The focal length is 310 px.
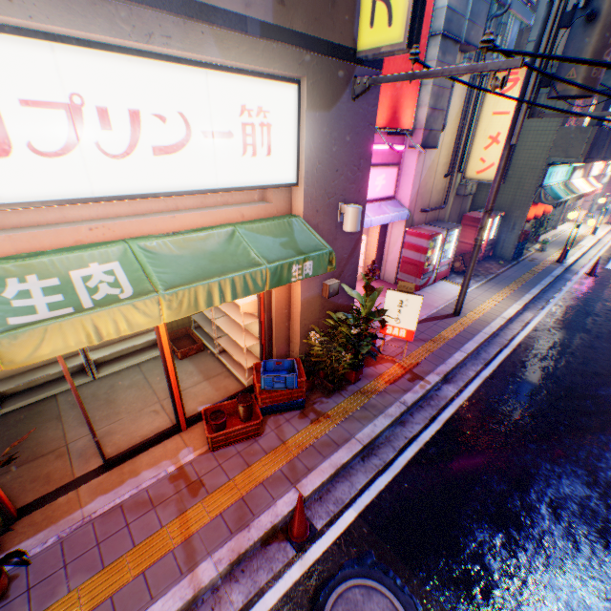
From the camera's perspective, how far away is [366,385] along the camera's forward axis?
666 cm

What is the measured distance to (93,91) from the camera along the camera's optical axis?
284 cm

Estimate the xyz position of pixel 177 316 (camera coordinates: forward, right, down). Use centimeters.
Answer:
(334, -140, 12)

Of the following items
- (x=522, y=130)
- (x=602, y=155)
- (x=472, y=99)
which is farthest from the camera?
(x=602, y=155)

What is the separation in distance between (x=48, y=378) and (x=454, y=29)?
1248 centimetres

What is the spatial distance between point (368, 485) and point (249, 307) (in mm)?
3601

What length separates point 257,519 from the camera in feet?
13.9

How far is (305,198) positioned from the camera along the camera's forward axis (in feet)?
15.8

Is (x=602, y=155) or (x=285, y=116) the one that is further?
(x=602, y=155)

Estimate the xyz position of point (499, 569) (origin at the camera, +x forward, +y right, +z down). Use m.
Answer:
(4.00, 2.55, 3.46)

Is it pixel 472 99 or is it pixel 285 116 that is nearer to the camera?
pixel 285 116

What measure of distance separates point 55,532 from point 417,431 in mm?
5787

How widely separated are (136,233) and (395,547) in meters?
5.33

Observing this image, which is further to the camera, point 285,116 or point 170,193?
point 285,116

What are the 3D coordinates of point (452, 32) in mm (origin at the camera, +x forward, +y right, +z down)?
(7688, 3712, -6859)

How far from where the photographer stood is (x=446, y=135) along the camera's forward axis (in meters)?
10.1

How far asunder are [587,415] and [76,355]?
1079 cm

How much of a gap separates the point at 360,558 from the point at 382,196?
9022 mm

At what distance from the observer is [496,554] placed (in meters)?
4.15

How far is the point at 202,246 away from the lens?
392 centimetres

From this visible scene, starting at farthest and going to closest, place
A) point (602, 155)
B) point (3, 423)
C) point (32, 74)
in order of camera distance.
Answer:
point (602, 155) > point (3, 423) > point (32, 74)

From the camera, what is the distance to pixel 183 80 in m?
3.28

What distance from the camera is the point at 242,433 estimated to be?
17.3ft
